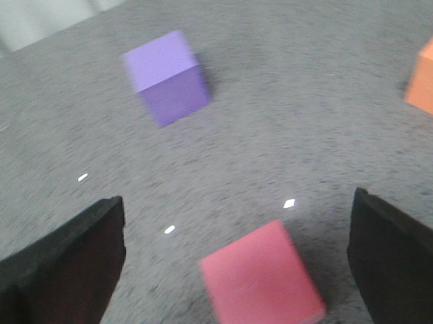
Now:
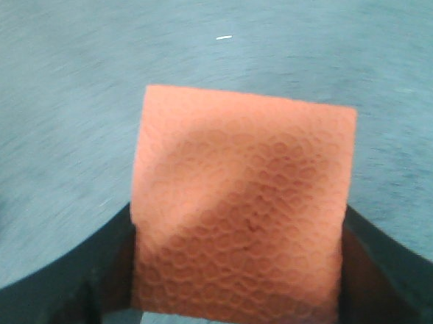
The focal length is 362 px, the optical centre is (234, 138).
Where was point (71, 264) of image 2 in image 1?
on the gripper
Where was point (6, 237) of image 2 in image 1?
[221, 97]
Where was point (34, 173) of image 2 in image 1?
[243, 66]
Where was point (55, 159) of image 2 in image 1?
[257, 60]
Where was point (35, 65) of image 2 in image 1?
[250, 12]
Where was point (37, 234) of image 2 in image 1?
[241, 97]
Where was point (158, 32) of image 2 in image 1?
out of view
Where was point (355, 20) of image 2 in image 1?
out of view
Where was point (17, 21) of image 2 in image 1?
out of view
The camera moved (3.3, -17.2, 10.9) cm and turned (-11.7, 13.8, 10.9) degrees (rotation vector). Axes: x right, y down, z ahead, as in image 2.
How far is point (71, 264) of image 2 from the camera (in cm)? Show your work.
Same point in image 1: it moves with the camera, so can't triangulate
Estimated depth: about 8.2 cm
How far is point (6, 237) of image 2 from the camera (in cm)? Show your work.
Same point in image 1: (221, 97)
Lens distortion: small
Without the rotation = (221, 97) rotated by (11.7, -13.8, -10.9) degrees = (113, 28)
Disparity in y = 28 - 237 = -209 px
Pixels from centre = 28 - 138 = -110 px
Depth = (focal length * move down - pixels from centre * move ahead) / disparity = (362 * (-17.2) - (-110) * 10.9) / (-209) = (-6226.4 - (-1199)) / (-209) = -5027.4 / (-209) = 24.1 cm
